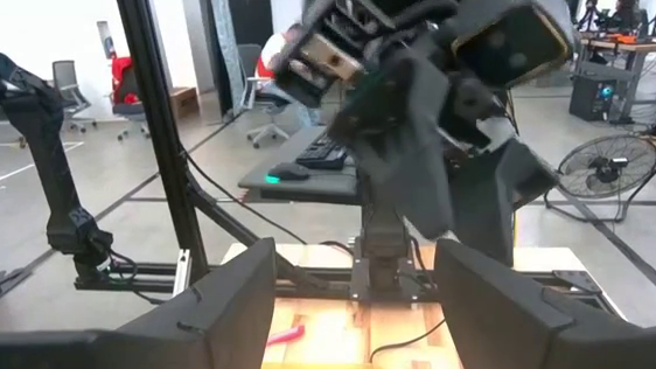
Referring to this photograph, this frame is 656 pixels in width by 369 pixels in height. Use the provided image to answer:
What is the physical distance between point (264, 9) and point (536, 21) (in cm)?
586.1

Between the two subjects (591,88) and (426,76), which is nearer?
(426,76)

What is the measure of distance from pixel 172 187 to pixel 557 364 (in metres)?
0.667

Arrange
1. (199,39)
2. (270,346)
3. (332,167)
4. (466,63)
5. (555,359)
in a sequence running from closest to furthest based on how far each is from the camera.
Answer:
(555,359) < (466,63) < (270,346) < (332,167) < (199,39)

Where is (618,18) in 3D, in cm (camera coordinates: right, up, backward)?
(356.8, 204.6, -468.8)

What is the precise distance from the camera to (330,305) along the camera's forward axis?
2.309 ft

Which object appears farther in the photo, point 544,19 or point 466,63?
point 466,63

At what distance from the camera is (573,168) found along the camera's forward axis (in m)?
2.597

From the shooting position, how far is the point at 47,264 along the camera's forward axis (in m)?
2.456

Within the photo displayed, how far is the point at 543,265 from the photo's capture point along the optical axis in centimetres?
76.2

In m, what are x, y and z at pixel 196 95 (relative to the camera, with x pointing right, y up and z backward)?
(-2.005, 1.361, -5.749)

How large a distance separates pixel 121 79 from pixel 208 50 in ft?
4.334

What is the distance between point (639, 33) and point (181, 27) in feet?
19.181

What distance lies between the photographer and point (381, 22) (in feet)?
0.591

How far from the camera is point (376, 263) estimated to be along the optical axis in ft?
2.275

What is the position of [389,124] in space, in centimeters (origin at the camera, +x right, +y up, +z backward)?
(3.0, 2.9, -18.5)

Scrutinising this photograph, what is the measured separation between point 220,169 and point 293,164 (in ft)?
9.506

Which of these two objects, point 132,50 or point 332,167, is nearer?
point 132,50

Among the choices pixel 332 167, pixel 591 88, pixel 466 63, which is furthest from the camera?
pixel 591 88

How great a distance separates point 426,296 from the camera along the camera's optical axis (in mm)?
698

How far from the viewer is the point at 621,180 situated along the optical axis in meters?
2.487

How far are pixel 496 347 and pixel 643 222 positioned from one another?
125.92 inches

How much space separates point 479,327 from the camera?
0.083 metres
